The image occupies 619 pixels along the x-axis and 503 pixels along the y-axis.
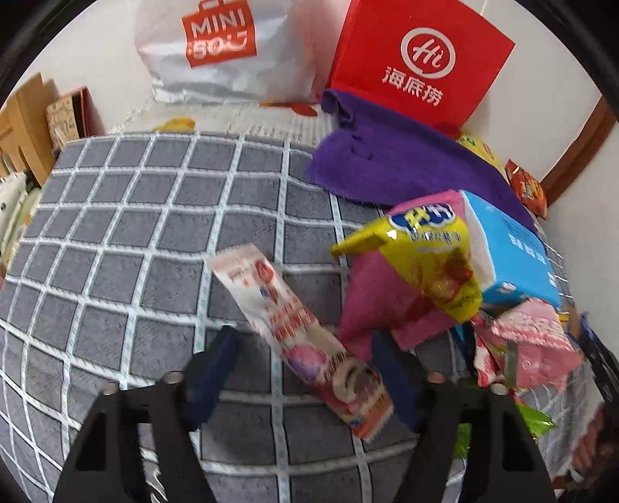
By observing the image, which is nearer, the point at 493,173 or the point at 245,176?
the point at 245,176

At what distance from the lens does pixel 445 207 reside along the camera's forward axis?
4.28 inches

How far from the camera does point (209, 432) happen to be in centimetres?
8.7

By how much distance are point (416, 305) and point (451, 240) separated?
0.129ft

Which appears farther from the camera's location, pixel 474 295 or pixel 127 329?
pixel 474 295

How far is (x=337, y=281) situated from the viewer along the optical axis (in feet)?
0.488

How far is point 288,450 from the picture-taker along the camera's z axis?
3.54 inches

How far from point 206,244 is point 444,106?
0.379 m

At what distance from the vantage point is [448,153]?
1.001 ft

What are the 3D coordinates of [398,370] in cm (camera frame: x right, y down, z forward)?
(3.6, 3.9, 8.1)

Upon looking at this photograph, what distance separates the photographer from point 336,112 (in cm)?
23.3

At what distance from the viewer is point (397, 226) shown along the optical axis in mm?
112

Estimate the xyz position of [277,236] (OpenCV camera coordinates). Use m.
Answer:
(-0.018, -0.021, 0.155)

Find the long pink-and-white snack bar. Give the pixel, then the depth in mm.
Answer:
(294, 329), 107 mm

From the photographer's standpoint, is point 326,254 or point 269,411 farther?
point 326,254

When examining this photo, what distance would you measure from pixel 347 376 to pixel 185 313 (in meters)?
0.089

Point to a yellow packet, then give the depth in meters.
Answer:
[424,255], 0.103 meters

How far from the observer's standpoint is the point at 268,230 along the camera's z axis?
15.5 centimetres

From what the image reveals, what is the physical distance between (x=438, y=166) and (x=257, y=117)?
25.3 centimetres
